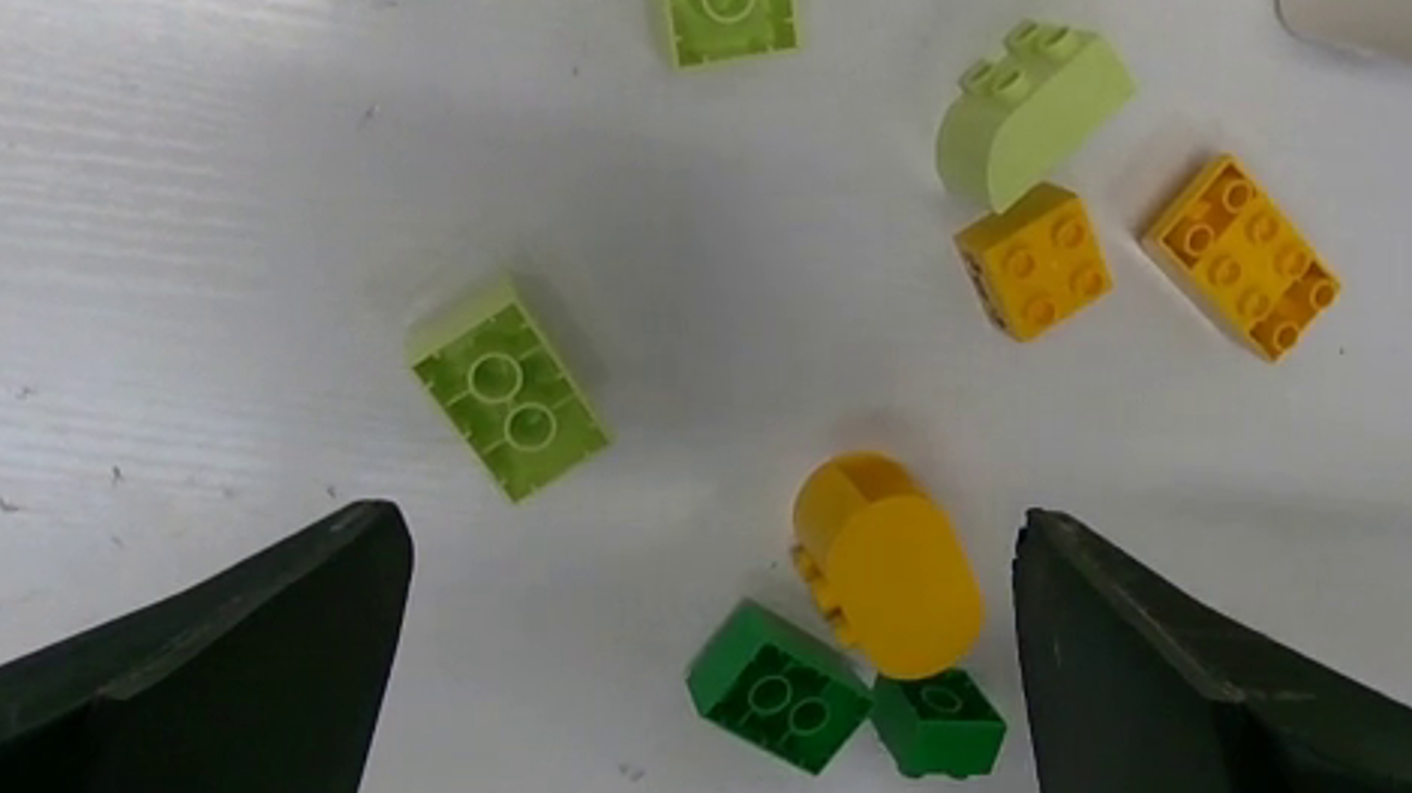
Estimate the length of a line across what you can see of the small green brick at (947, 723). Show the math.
True size ~ 3.9 cm
Endpoints: (875, 723), (1001, 723)
Size in the image = 1001 - 875 = 126 px
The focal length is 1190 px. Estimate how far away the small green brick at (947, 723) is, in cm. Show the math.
Distance from the camera = focal length * true size / size in the image = 1190 * 3.9 / 126 = 36.8 cm
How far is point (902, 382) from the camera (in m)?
0.346
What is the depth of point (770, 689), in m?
0.347
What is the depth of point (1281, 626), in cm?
42.6
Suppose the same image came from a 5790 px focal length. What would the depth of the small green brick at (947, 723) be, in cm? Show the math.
Distance from the camera = focal length * true size / size in the image = 5790 * 3.9 / 126 = 179.2 cm
